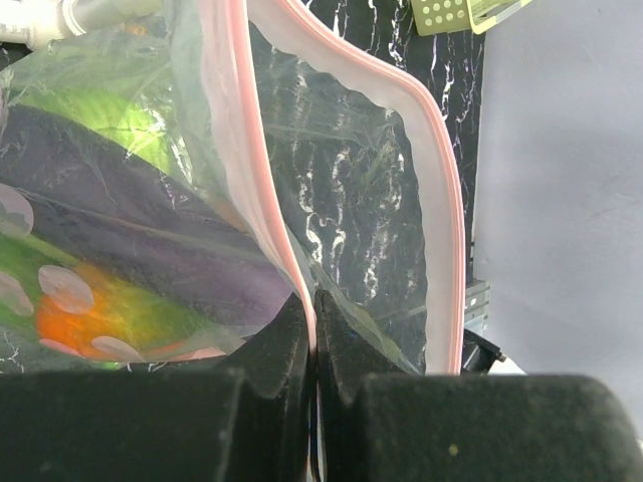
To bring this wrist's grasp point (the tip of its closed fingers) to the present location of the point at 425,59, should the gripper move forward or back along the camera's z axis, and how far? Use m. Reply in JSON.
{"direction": "forward", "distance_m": 0.457}

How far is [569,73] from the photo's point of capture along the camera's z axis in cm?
67.8

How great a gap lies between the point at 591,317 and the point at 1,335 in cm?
78.1

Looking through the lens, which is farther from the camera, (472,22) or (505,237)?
(505,237)

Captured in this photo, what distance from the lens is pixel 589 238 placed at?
0.689m

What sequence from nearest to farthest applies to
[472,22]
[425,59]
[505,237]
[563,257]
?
[472,22], [425,59], [563,257], [505,237]

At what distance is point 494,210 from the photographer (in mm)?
791

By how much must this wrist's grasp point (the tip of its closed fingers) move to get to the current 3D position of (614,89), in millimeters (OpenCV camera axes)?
(436, -243, 489)

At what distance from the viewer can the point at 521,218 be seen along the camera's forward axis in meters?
0.762

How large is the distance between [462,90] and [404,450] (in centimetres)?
73.4

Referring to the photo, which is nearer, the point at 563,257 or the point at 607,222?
the point at 607,222

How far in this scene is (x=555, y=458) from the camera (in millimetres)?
29

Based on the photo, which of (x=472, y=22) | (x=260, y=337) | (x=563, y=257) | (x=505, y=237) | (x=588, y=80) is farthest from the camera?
(x=505, y=237)

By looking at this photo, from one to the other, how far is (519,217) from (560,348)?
0.780 ft

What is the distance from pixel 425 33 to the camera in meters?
0.579

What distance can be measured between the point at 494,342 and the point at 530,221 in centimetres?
24.6

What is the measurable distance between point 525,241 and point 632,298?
0.179 metres

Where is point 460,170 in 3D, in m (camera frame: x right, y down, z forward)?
(0.228, -0.116, 0.713)

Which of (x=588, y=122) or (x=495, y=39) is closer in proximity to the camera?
(x=588, y=122)

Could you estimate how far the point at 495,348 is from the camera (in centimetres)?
54.1

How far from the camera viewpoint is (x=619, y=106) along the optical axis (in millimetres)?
637

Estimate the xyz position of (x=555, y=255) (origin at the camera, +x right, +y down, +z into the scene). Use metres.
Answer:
(0.394, 0.025, 0.730)

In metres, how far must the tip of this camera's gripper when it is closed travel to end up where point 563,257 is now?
0.702

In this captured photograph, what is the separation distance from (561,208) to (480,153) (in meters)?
0.162

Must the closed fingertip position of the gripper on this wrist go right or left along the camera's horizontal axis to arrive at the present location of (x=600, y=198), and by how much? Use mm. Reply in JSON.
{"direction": "right", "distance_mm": 436}

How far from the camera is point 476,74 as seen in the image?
707mm

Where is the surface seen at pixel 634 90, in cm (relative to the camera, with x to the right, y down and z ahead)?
(45.1, -21.6, 62.2)
